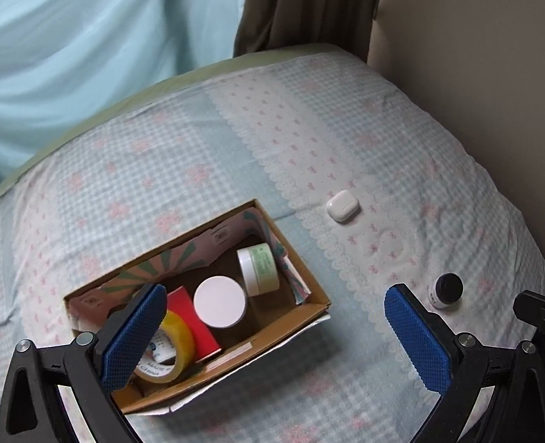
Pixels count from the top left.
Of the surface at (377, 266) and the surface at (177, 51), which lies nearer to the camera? surface at (377, 266)
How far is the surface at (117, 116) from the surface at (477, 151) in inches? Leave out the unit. 41.7
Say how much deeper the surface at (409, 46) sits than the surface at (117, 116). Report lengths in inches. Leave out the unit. 4.4
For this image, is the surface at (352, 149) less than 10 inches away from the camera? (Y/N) N
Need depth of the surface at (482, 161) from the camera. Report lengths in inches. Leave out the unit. 24.3
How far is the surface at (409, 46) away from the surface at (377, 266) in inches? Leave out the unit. 30.0
